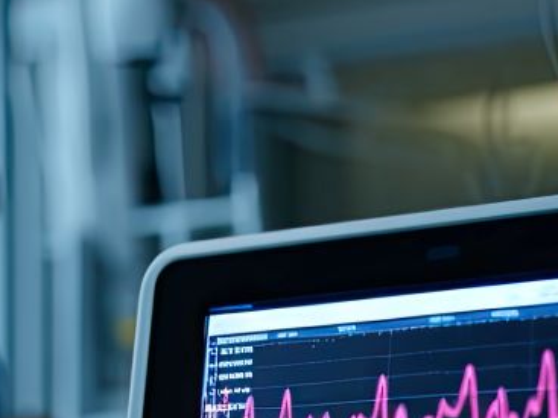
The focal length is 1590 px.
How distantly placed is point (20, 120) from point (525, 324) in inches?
175

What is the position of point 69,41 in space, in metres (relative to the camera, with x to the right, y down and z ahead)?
(-0.48, -0.38, 3.68)

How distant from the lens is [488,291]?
870mm

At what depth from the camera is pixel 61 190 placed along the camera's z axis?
3.95 meters

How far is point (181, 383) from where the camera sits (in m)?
0.98

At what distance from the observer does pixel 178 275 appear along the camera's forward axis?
1004mm

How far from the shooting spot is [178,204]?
14.1 feet

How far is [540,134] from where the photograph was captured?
15.5 feet

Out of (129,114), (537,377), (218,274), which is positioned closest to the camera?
(537,377)

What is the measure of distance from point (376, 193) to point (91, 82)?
58.6 inches

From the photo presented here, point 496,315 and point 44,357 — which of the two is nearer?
point 496,315

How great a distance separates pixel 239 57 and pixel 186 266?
146 inches

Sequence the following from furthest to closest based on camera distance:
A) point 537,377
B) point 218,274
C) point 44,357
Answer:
point 44,357 → point 218,274 → point 537,377

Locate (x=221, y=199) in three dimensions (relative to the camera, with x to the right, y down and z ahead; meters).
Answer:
(-0.17, -0.03, 4.54)

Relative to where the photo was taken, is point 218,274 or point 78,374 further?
point 78,374

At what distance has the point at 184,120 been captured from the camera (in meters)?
4.63

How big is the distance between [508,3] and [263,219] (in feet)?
3.18

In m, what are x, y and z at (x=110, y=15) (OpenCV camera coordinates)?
(-0.38, -0.44, 3.64)

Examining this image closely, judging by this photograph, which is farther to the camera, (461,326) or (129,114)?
(129,114)

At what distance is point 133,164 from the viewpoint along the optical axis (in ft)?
14.5

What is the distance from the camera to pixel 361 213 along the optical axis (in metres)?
4.96

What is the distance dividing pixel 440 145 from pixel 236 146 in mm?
692

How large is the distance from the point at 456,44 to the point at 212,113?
79 cm
